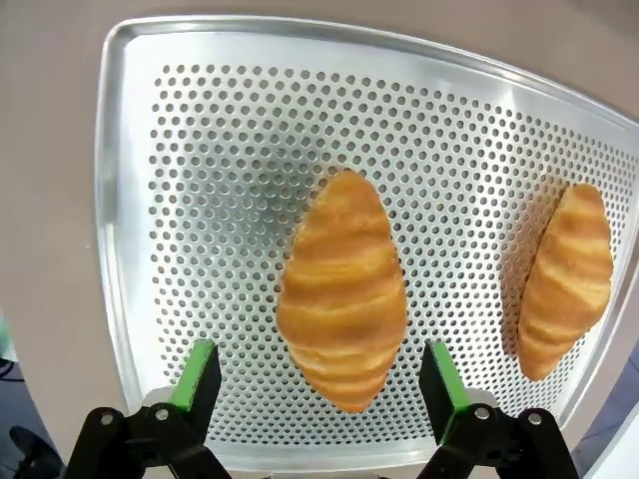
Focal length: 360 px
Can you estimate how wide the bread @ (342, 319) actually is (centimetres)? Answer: 6.5 centimetres
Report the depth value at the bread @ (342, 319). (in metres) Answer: 0.167 metres from the camera.
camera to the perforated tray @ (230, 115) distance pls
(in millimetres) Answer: It's roughly 174 millimetres from the lens.
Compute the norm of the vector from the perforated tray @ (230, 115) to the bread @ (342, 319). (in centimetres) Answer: About 11.7 centimetres apart.
